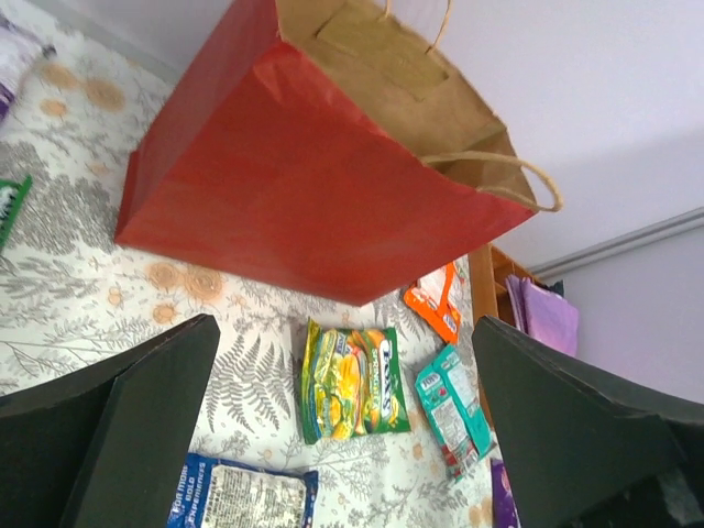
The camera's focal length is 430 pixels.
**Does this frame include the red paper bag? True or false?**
true

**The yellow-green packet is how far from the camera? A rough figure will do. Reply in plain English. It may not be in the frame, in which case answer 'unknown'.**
I'd say 49 centimeters.

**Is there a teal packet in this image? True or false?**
true

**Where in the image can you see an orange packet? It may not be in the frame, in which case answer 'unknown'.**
[437, 303]

